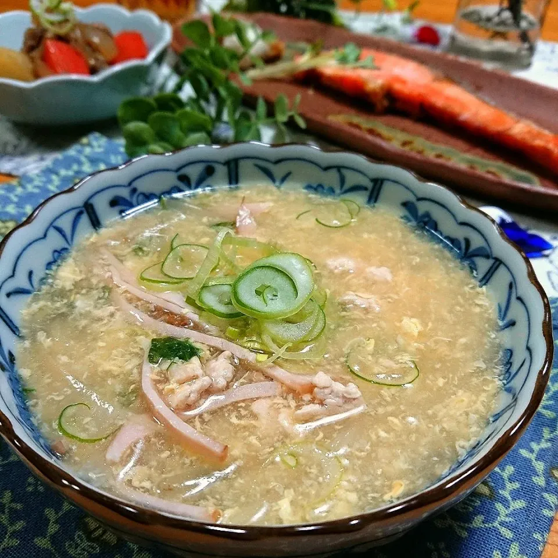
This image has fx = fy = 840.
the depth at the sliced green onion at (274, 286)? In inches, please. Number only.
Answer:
9
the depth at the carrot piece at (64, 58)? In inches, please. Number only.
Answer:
14
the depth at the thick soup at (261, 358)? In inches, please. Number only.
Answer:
9
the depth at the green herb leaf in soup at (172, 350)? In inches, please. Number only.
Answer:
9
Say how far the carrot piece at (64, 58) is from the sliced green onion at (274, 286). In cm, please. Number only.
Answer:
19
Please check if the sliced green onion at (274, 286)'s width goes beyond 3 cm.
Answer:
No.
